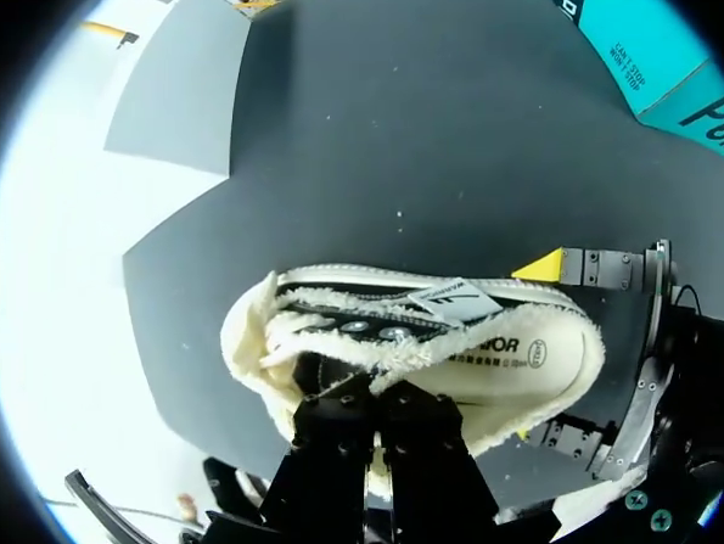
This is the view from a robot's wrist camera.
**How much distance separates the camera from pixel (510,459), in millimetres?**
151

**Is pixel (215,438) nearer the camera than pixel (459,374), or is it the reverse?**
pixel (459,374)

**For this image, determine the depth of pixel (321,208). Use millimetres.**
191

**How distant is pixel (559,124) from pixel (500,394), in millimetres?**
196

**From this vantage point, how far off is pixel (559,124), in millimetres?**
126

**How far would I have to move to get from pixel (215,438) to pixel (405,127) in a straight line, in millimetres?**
447

